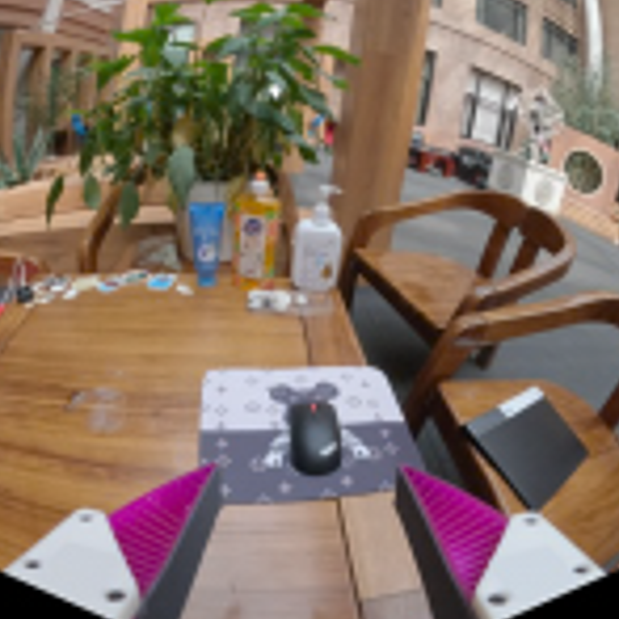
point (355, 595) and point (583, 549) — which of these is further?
point (583, 549)

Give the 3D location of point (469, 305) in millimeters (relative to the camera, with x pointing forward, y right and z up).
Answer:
(872, 404, 16)

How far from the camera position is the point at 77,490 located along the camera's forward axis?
11.55 inches

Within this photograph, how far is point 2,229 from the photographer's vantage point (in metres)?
1.504

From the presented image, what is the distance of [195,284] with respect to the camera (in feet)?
2.286

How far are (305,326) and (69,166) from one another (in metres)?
3.179

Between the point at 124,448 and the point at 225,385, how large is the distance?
0.520 feet

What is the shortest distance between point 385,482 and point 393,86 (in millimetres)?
1653

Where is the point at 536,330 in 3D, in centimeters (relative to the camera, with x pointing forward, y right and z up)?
(76.9, 55.0, -4.2)

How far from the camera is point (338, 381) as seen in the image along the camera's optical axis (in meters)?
0.497

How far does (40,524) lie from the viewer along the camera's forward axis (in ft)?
0.798

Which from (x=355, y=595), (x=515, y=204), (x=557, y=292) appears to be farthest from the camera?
(x=557, y=292)

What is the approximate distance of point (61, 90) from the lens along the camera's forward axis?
13.624 feet

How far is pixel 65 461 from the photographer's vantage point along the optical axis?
1.049 ft

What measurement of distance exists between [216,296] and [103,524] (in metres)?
0.593

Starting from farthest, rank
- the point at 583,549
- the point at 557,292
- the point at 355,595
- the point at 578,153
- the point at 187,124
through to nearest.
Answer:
the point at 578,153
the point at 557,292
the point at 187,124
the point at 583,549
the point at 355,595

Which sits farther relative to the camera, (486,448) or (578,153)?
(578,153)

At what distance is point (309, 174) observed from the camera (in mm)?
5046

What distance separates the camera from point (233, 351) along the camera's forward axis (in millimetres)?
533

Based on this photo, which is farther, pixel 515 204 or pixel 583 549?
pixel 515 204

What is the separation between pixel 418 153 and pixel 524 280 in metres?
6.143

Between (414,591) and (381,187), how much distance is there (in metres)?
1.711

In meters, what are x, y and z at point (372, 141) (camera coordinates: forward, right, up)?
(1.598, 0.296, 0.800)
